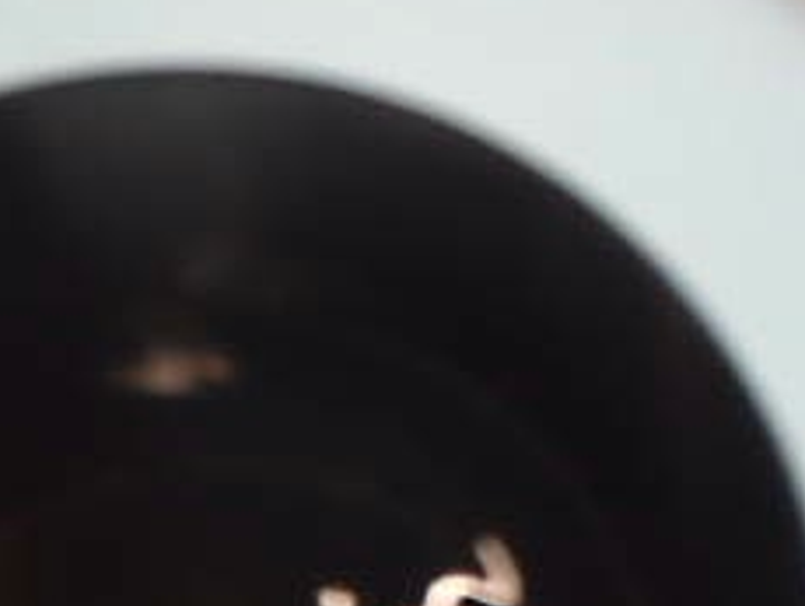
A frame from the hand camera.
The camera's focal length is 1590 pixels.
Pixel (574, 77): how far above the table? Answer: 0.0 centimetres.
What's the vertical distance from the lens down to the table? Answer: 32.1 centimetres.
